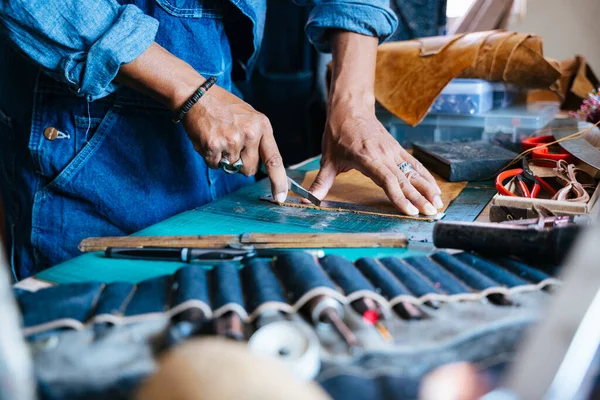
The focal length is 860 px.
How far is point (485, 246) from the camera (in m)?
0.667
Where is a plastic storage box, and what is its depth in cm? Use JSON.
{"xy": [476, 126], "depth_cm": 114.6}
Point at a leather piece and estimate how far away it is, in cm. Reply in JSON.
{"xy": [455, 60], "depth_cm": 114.4}
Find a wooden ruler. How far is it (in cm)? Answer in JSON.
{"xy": [253, 239], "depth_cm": 71.1}
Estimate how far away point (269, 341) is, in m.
0.537
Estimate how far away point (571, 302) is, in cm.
42.7
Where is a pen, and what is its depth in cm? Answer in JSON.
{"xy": [194, 253], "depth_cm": 68.0}
